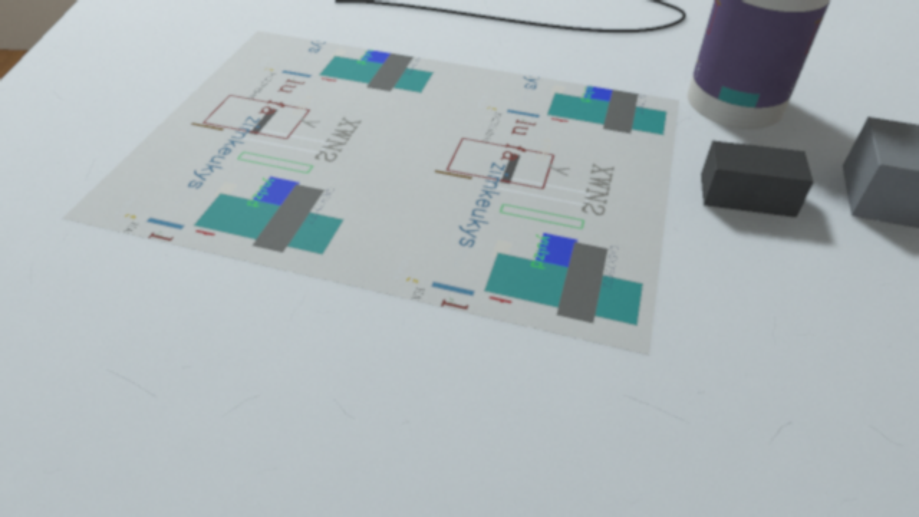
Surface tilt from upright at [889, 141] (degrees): 90
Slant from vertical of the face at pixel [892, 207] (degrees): 0
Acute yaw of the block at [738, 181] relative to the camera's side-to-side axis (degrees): 11
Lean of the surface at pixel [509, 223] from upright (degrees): 90
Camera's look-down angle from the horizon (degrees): 45
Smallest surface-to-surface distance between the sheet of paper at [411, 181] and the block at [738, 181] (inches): 0.6
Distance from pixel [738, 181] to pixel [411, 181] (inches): 6.7
